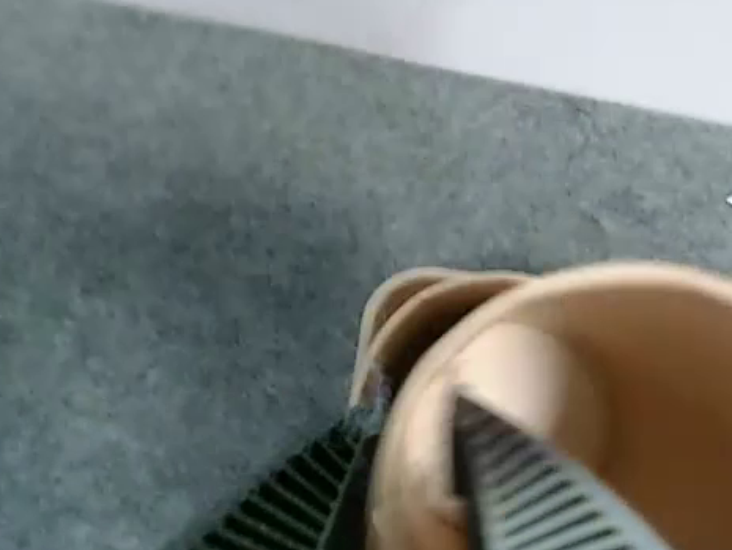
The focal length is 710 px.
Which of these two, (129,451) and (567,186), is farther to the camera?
(567,186)

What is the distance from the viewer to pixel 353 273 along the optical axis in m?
0.355

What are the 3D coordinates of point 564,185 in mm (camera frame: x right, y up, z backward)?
(108, 49, -385)

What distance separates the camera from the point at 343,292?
1.148 feet

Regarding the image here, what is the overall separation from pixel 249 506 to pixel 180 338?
0.808ft

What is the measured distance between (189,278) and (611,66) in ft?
0.851

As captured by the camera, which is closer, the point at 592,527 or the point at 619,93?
the point at 592,527

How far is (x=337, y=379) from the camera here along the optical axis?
33.0 centimetres

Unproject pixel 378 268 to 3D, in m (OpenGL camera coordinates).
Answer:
(0.006, 0.003, -0.356)

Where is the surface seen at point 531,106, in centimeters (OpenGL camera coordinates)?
(9.6, 9.7, -41.1)

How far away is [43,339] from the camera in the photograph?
33.9 centimetres

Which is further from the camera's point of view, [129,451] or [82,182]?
[82,182]

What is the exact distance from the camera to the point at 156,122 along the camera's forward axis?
1.296 ft

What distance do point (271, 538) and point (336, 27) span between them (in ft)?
1.219

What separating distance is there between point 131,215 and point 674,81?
0.999 feet

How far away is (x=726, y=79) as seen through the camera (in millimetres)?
392

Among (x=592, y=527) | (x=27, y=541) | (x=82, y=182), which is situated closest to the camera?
(x=592, y=527)

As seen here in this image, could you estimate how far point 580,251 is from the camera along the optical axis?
0.366 metres

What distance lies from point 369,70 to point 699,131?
0.195 metres

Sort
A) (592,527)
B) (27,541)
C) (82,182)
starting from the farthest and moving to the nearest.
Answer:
(82,182) → (27,541) → (592,527)

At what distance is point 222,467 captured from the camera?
313mm

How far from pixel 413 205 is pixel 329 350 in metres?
0.091

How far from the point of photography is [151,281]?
1.156 feet
